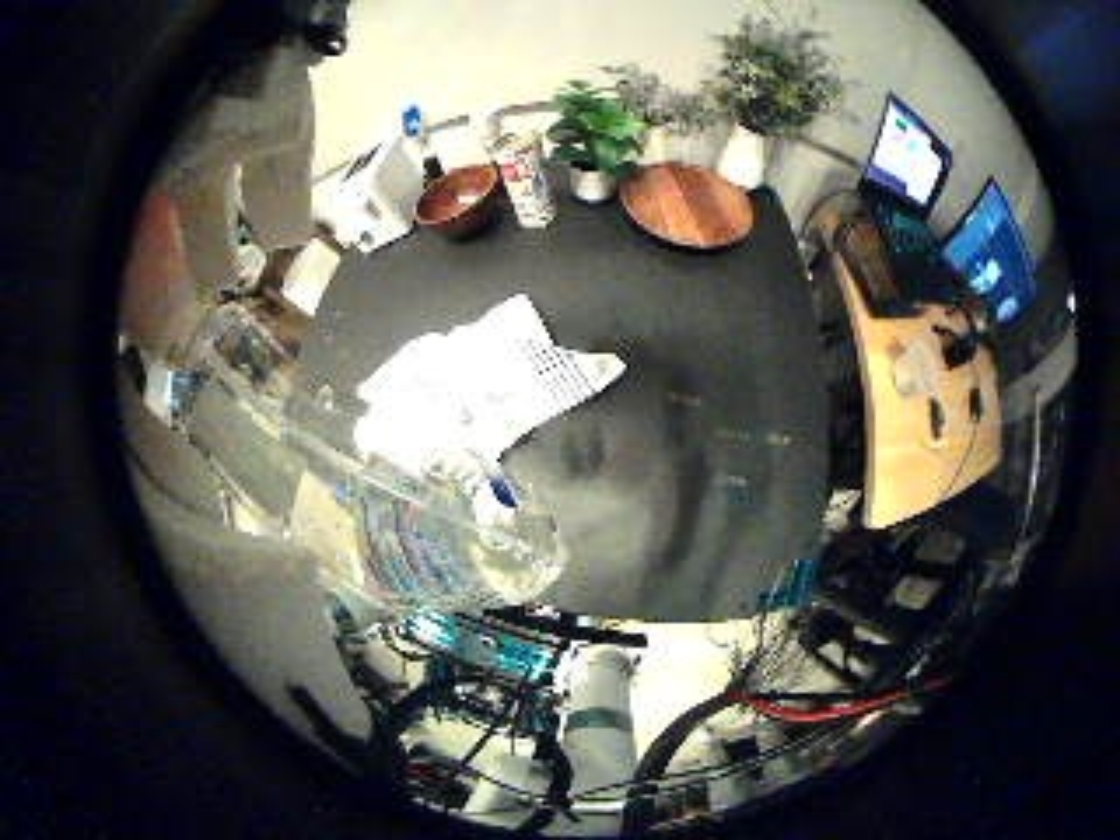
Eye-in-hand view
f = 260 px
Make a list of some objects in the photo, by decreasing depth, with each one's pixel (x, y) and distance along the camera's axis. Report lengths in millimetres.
- brown wooden bowl: [460, 201]; 491 mm
- round wooden plate: [687, 208]; 438 mm
- green potted plant: [596, 134]; 340 mm

